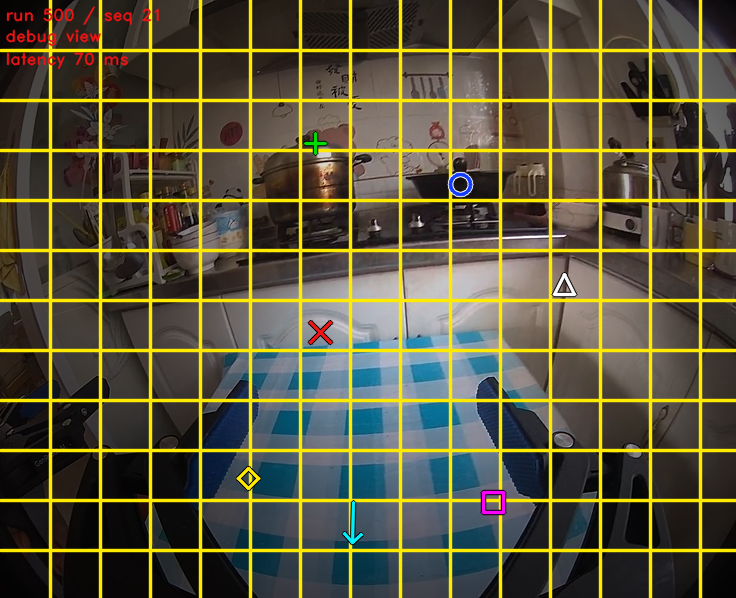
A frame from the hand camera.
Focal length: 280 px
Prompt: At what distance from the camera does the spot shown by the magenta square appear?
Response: ~24.0 cm.

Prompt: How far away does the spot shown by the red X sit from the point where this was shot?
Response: ~61.7 cm.

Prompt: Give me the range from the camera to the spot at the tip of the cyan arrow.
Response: ~21.8 cm.

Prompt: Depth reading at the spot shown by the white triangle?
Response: ~58.0 cm.

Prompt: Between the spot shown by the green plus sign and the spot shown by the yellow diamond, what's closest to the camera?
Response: The spot shown by the yellow diamond.

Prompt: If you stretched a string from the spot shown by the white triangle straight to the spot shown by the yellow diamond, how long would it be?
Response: ~75.4 cm.

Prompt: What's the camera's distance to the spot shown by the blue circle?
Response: ~63.5 cm.

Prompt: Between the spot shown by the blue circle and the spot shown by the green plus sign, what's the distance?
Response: ~38.2 cm.

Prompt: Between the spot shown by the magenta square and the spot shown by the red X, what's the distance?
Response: ~48.0 cm.

